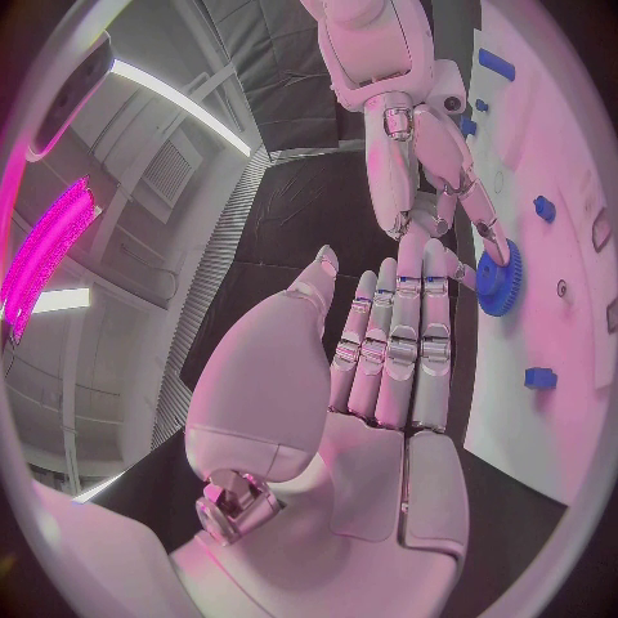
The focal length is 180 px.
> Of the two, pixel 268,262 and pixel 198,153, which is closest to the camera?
Pixel 268,262.
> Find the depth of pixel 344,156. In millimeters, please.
994 mm from the camera.
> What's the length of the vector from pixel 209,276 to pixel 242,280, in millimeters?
The distance is about 456 mm.
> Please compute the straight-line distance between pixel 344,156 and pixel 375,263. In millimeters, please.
Straight line: 707 mm.
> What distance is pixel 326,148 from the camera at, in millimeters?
Depth: 1084 mm.
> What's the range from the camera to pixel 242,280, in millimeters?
Looks like 1064 mm.
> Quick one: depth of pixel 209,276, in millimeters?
1279 mm, roughly.
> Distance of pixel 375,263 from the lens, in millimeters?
Looks like 745 mm.
